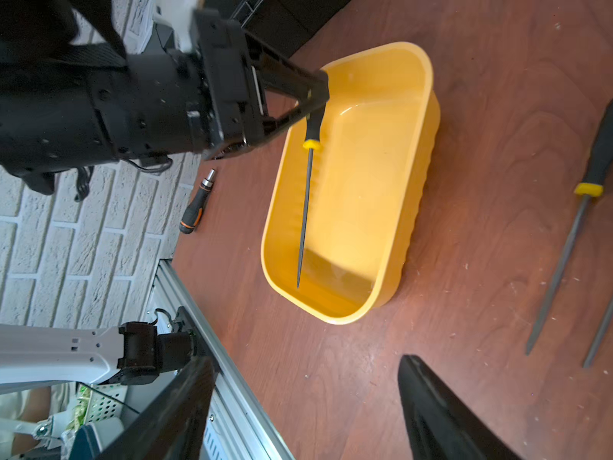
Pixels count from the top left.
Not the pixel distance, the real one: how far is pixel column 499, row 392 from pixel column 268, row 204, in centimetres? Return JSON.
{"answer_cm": 34.8}

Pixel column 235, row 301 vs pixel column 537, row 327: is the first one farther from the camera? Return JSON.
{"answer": true}

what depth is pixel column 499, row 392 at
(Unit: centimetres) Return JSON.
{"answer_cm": 19.5}

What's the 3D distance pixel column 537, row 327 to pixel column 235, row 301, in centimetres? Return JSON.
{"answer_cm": 39.9}

